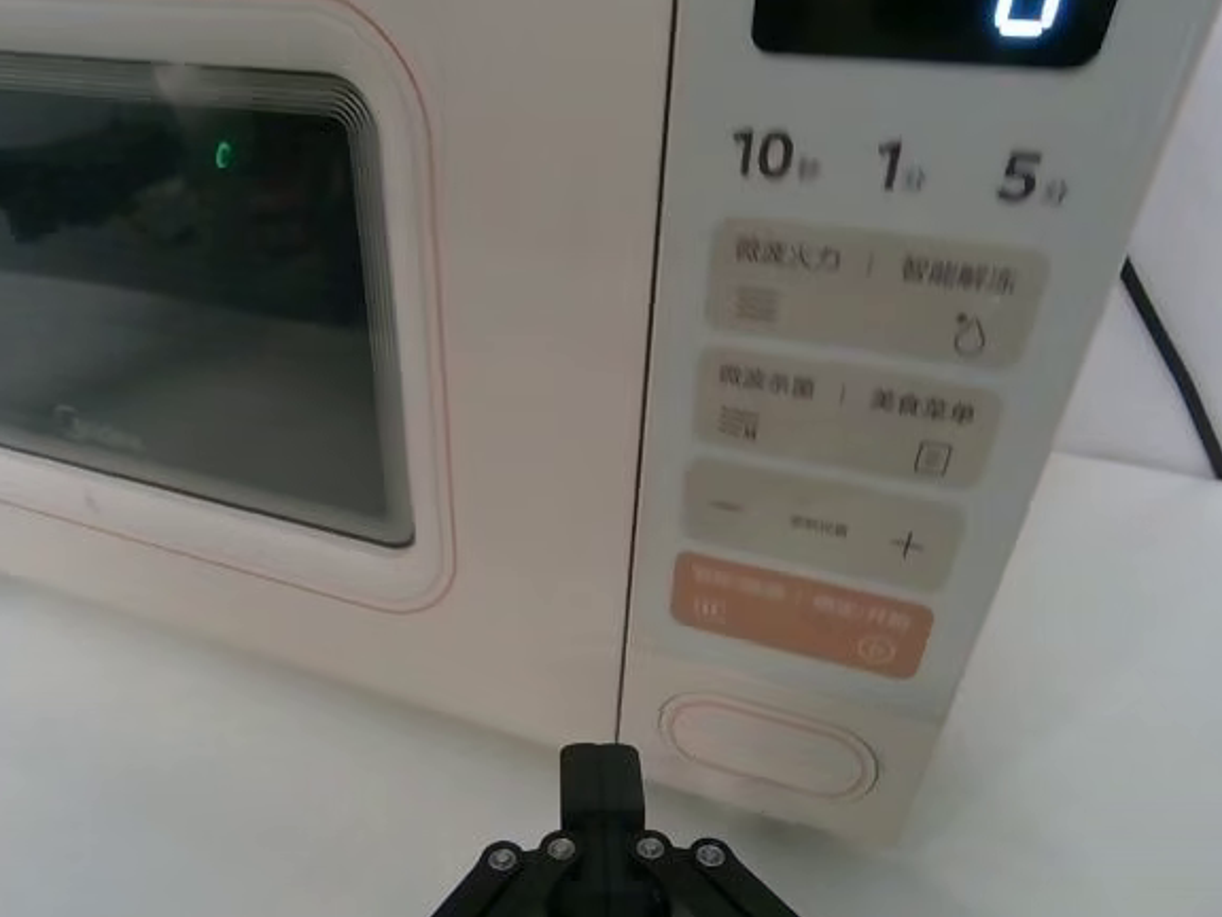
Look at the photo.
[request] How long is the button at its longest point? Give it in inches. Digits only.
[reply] 2.2
